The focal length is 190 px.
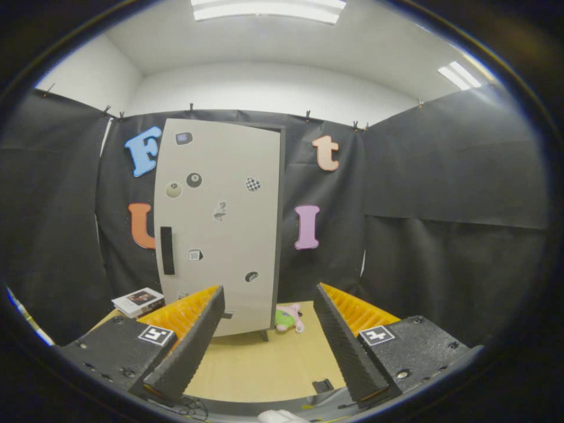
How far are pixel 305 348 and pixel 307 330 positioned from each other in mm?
160

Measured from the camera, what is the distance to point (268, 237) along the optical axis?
1.905 ft

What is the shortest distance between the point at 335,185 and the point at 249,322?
3.361 feet

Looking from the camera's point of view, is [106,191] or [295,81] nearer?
[106,191]

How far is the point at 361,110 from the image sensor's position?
131.4 centimetres

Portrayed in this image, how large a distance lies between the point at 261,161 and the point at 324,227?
0.77 meters

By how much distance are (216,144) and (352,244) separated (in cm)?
109.1

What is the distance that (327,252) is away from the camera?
118.2 cm

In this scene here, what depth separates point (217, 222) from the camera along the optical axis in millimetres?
502

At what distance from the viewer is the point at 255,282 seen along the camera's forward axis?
57.1 centimetres

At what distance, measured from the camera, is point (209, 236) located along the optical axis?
1.614 ft

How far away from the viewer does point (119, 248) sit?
819mm

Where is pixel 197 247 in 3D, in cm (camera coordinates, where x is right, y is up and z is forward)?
(-23.0, -11.2, 47.5)

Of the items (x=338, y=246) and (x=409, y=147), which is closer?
(x=409, y=147)

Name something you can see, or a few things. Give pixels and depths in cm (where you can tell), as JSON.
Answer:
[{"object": "small white book", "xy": [138, 301], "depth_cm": 59.2}, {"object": "wooden table", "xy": [259, 364]}, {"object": "black vertical handle", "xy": [167, 250]}, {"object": "tall pale-grey shoe cabinet", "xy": [220, 229], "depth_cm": 50.6}]

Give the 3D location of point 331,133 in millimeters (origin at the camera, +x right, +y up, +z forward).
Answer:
(370, 642, 1229)

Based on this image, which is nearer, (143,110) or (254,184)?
(254,184)

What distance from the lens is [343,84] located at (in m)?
1.30
